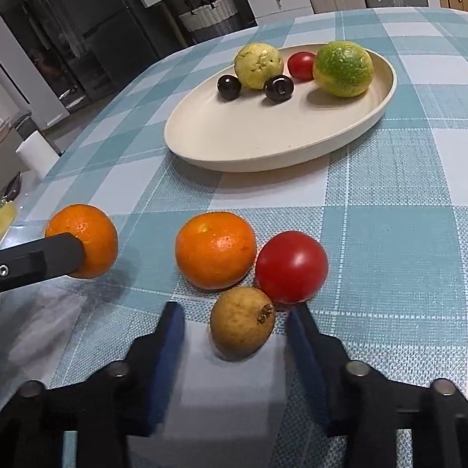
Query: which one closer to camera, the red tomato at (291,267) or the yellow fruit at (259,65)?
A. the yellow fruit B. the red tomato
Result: B.
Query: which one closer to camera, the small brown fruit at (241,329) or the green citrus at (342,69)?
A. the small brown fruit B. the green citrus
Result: A.
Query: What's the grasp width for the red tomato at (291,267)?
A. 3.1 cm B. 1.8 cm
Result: A.
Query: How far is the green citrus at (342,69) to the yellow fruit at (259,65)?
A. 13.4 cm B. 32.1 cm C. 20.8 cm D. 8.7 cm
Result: D.
